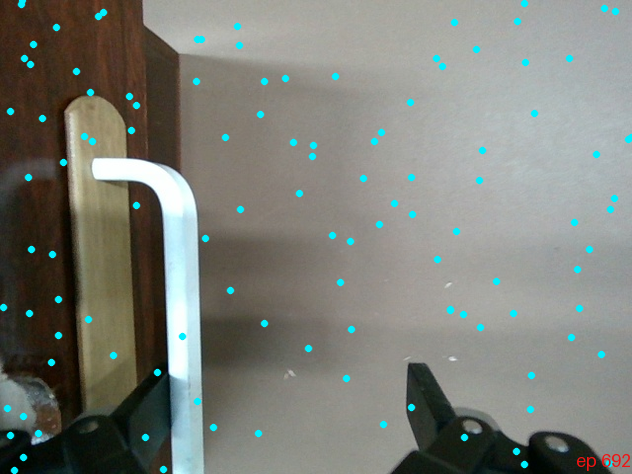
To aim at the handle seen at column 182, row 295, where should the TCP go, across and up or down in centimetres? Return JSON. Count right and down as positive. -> {"right_cm": -3.6, "down_cm": -4.7}
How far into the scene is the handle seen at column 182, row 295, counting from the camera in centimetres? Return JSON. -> {"answer_cm": 12.8}
